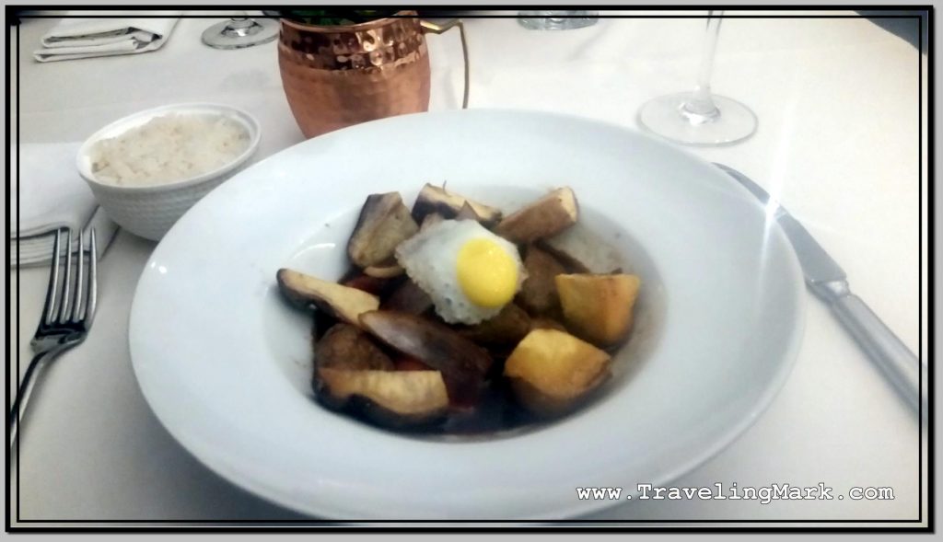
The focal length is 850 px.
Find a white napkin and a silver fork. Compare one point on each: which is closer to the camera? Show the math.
White napkin: pixel (105, 36), depth ≈ 66.5 cm
Silver fork: pixel (60, 315), depth ≈ 39.8 cm
Compare the depths: 39.8 < 66.5
Closer to the camera: silver fork
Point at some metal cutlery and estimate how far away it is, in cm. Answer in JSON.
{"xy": [846, 303], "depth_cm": 38.7}
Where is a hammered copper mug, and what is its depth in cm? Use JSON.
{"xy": [357, 70], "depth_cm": 46.9}
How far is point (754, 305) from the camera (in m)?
0.342
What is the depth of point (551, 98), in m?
0.591
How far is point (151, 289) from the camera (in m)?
0.358
